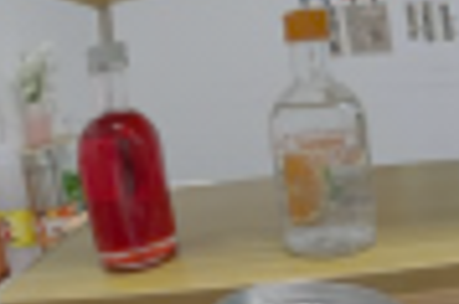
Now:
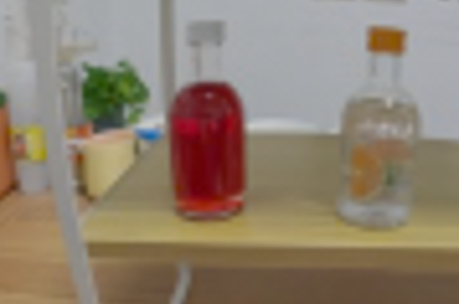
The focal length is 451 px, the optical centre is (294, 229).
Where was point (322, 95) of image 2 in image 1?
hidden
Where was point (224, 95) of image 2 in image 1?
[133, 124]
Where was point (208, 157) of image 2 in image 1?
[121, 195]
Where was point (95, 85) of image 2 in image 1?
hidden
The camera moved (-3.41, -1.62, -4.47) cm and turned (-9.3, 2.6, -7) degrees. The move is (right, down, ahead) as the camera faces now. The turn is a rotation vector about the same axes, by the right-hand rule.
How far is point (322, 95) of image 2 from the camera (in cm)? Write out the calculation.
Same point in image 1: hidden, so can't triangulate
Depth ≈ 197.3 cm
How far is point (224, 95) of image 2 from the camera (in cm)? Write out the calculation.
Same point in image 1: (133, 124)
Lens distortion: too large to triangulate
Depth ≈ 20.8 cm
